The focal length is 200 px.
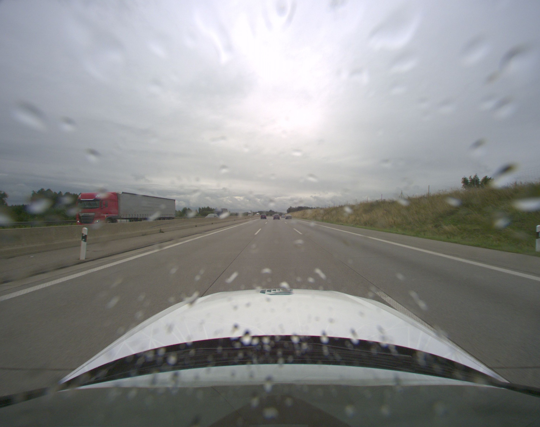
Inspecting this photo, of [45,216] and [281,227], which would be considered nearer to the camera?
[281,227]

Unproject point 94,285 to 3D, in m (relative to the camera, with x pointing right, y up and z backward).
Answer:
(-3.91, -1.59, -4.42)

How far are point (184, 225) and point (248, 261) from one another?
14807mm

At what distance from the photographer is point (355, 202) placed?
4142cm

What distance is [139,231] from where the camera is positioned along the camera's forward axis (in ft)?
42.3

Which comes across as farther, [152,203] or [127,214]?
[152,203]

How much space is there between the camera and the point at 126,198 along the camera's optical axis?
83.1ft

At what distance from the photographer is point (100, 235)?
999 centimetres

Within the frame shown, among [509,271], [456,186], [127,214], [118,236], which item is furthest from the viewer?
[127,214]

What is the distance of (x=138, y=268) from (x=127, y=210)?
24.2 m

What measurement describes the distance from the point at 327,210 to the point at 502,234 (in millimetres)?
48288

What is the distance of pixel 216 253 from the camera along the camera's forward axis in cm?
794

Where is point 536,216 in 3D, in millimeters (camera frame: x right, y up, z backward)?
(14396, -233, -11061)

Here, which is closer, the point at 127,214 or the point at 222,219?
the point at 127,214

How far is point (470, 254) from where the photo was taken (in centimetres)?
718

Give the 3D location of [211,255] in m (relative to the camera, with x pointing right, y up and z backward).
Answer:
(-2.35, -1.60, -7.62)

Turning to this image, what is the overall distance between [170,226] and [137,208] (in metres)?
14.5

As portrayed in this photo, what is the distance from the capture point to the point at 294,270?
5380mm

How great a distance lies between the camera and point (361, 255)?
7218 millimetres

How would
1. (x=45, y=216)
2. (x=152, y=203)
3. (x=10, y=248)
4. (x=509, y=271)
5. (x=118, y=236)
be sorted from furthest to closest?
(x=45, y=216) → (x=152, y=203) → (x=118, y=236) → (x=10, y=248) → (x=509, y=271)

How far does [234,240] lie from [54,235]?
7.44 metres

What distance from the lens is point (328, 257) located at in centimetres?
697

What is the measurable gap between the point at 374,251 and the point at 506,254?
4.31 metres
